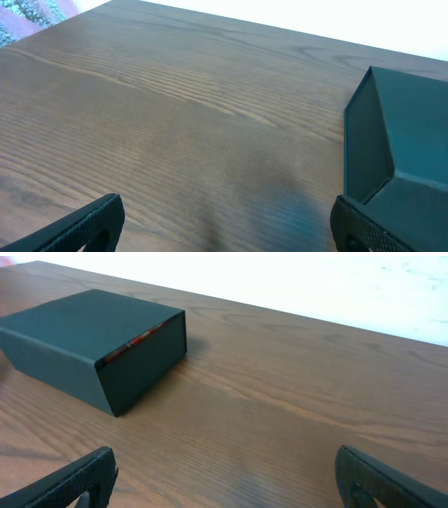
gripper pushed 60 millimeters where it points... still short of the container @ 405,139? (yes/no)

yes

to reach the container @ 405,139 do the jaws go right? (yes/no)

yes

